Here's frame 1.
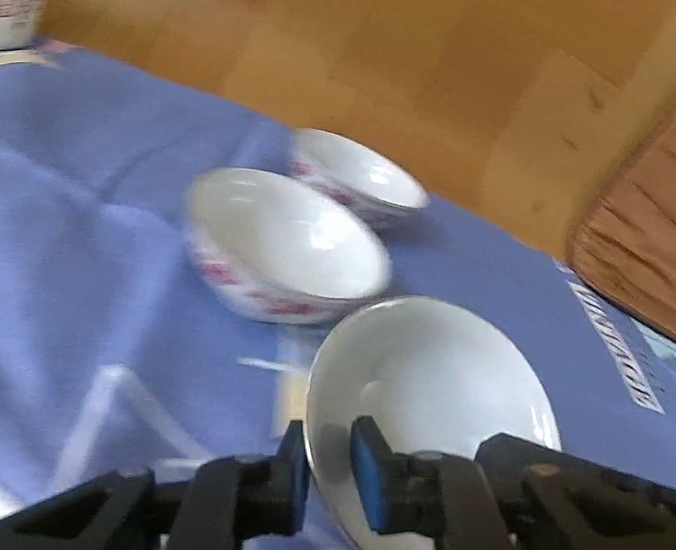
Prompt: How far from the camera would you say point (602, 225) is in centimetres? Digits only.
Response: 55.1

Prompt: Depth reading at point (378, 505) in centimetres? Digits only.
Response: 9.6

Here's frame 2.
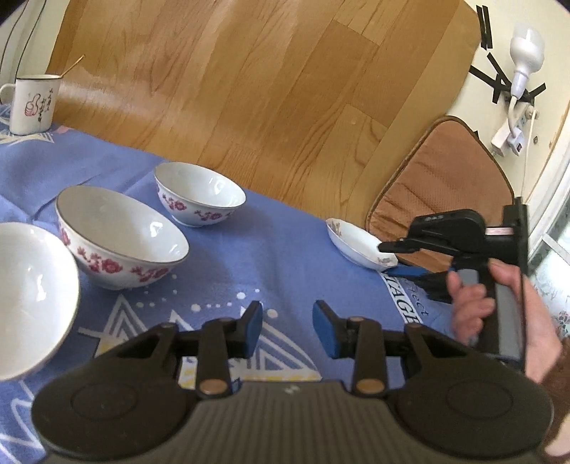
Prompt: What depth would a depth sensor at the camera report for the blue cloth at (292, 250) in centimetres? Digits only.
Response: 28.5

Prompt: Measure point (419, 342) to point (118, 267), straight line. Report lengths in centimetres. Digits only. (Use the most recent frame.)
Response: 13.3

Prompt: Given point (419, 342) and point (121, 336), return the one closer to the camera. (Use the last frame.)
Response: point (419, 342)

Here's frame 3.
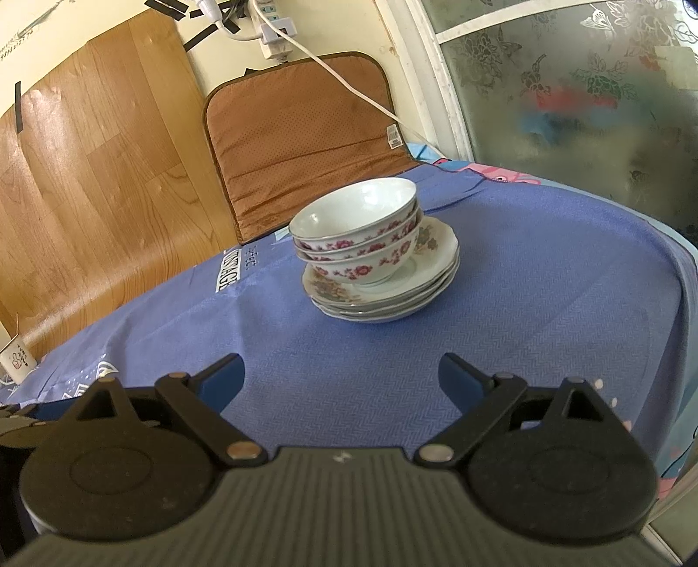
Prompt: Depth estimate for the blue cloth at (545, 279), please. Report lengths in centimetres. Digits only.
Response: 19.5

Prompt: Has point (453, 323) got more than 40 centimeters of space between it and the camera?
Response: no

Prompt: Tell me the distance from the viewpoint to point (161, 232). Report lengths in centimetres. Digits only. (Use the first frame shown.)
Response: 24.2

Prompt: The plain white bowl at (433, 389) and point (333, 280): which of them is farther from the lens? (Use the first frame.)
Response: point (333, 280)

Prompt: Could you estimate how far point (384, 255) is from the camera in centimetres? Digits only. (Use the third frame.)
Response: 19.3

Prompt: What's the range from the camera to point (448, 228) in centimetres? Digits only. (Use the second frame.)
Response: 23.5

